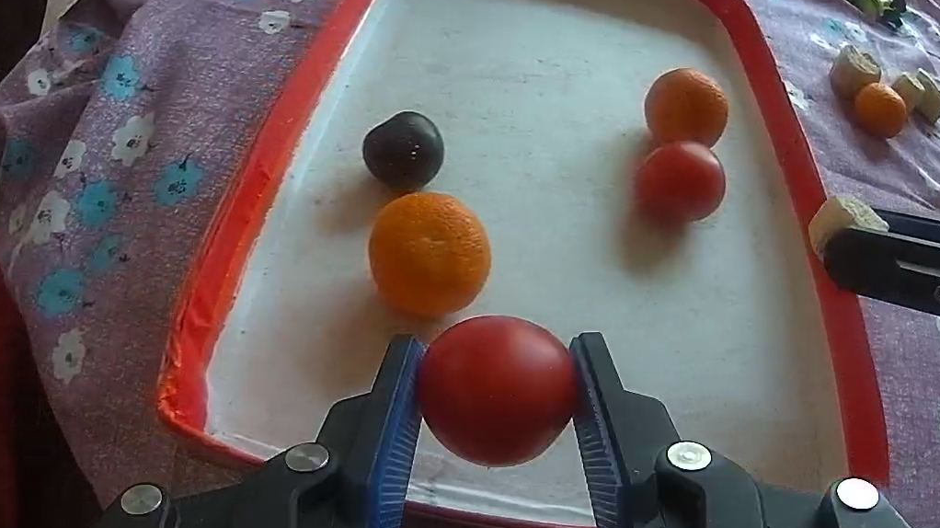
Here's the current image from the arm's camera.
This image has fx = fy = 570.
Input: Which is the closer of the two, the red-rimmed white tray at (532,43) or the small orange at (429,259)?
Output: small orange
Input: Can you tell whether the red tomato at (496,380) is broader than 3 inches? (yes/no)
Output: No.
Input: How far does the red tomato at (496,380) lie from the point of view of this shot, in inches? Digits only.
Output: 4.1
